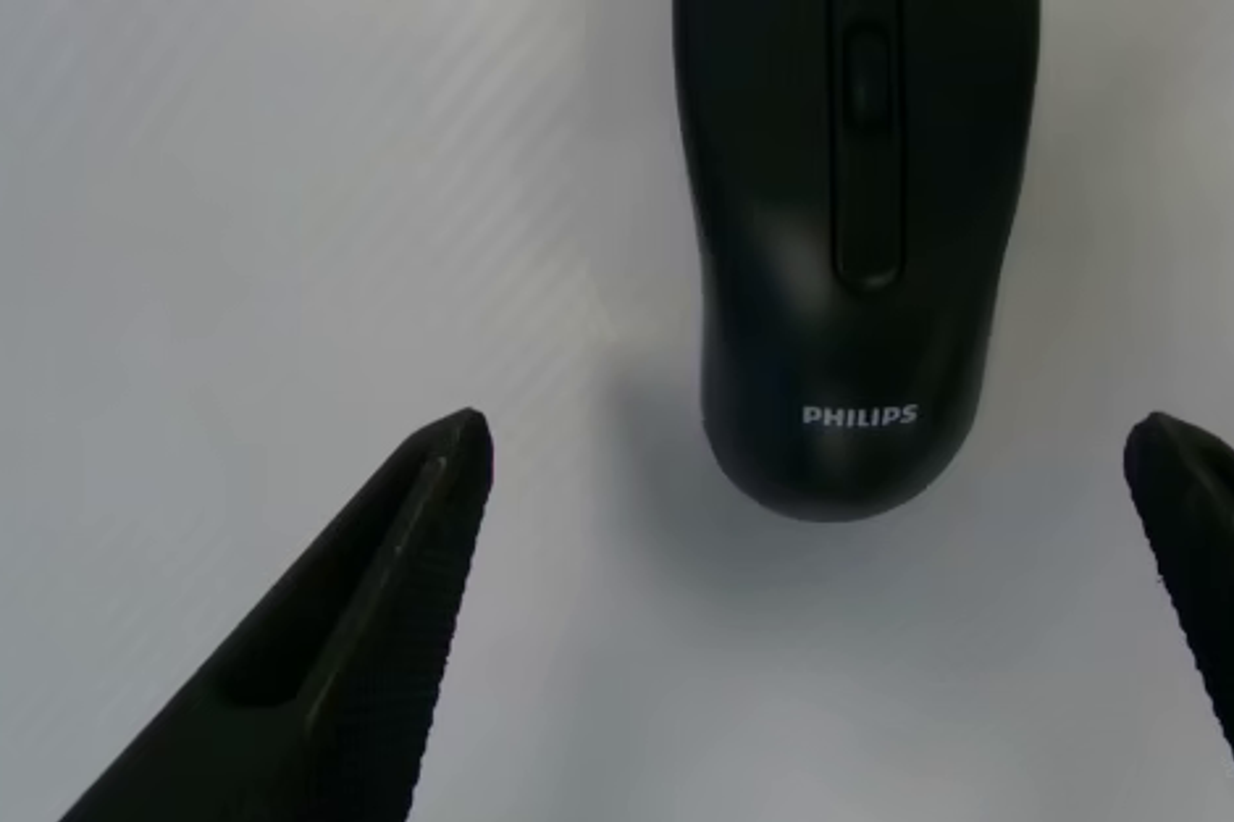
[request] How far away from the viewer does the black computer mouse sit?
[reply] Maybe 13.2 cm.
